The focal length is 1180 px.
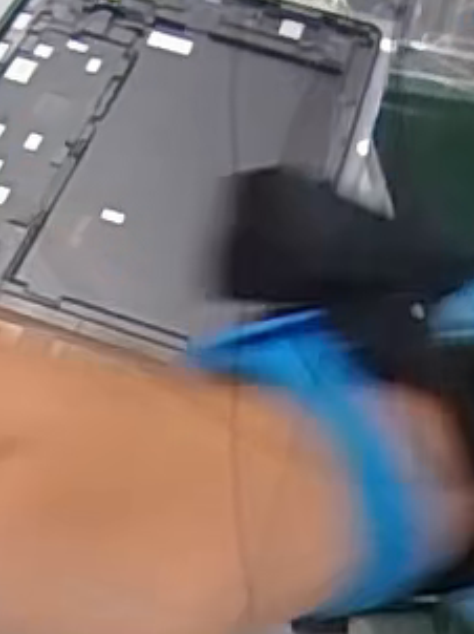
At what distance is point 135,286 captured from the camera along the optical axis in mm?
440

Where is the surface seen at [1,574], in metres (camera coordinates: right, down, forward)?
(-0.040, 0.043, 0.202)

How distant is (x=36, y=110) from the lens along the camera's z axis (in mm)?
489

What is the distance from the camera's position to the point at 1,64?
499mm

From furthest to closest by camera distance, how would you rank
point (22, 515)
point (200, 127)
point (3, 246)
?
point (200, 127) > point (3, 246) > point (22, 515)

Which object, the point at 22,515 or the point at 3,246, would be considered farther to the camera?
the point at 3,246

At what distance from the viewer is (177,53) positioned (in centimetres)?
52.3

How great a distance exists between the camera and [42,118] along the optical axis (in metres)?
0.487

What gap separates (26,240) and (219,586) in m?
0.255

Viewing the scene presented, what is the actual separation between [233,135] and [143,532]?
310mm

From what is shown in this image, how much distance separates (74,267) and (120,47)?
0.128m

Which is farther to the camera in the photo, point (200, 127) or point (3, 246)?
point (200, 127)

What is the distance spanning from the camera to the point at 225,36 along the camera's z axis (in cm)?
53.5

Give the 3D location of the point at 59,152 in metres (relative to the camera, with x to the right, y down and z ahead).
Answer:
(-0.073, -0.068, 0.478)

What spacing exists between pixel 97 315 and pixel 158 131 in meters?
0.103

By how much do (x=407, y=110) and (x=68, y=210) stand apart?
0.716ft

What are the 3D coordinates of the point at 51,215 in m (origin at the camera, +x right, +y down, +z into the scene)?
(-0.072, -0.039, 0.455)

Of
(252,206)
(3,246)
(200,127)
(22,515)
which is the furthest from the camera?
(200,127)

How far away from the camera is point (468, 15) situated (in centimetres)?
62.3

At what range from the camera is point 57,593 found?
0.205m

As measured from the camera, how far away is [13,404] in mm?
211

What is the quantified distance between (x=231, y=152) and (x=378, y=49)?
0.321 ft
